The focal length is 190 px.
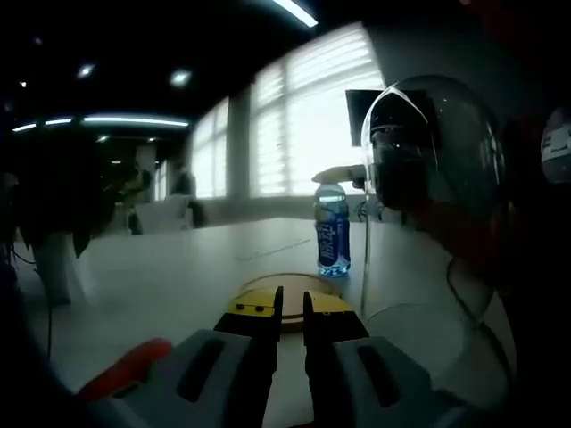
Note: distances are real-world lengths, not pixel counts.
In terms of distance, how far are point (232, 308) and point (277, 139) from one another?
7.482ft

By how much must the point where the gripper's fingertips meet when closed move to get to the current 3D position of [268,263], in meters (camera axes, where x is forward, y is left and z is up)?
(0.356, 0.056, -0.097)

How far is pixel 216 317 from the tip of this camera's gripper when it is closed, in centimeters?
18.4

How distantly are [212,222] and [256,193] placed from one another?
1.438 m

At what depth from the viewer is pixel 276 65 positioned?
2.105 meters

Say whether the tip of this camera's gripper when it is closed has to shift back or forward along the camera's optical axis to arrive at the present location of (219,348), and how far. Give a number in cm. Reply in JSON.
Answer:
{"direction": "back", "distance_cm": 7.6}

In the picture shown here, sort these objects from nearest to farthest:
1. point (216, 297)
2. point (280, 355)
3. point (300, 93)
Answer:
point (280, 355) → point (216, 297) → point (300, 93)

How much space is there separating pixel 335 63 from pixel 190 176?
3.953 meters

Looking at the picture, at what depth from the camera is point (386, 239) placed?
65.2 cm

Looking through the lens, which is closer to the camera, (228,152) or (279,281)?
(279,281)

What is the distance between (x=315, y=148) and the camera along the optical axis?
1830mm

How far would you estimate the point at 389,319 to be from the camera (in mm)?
200

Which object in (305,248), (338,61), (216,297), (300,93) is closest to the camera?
(216,297)

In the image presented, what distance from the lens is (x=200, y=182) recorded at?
375.7 cm

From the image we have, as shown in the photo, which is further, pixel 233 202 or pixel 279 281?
pixel 233 202

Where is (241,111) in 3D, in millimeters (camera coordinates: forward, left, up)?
(2692, 790, 1561)

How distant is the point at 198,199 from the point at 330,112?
3440 millimetres

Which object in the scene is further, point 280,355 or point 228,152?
point 228,152

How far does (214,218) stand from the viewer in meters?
3.323

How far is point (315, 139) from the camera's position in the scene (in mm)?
1816

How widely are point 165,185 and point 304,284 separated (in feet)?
18.843

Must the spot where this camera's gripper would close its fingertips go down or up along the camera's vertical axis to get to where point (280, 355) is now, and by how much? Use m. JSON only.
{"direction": "down", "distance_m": 0.113}

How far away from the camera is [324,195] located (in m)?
0.355

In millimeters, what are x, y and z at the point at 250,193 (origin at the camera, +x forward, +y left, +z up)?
(2580, 556, 202)

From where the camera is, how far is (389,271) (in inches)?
14.45

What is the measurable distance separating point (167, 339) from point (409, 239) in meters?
0.768

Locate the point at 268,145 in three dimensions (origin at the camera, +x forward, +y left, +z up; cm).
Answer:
(228.2, 26.7, 78.0)
